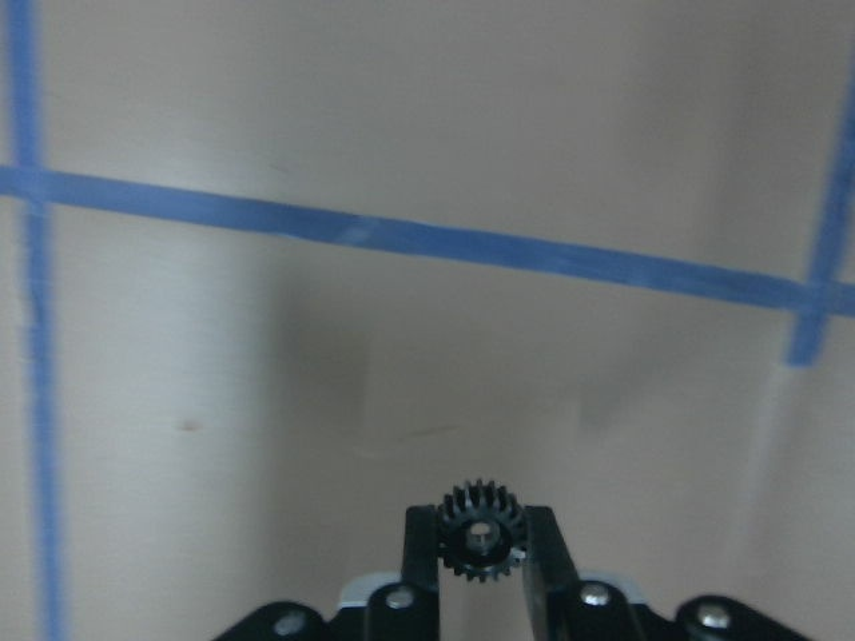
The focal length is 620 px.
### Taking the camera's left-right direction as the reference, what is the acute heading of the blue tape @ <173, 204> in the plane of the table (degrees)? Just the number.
8

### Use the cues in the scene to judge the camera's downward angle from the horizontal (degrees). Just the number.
77

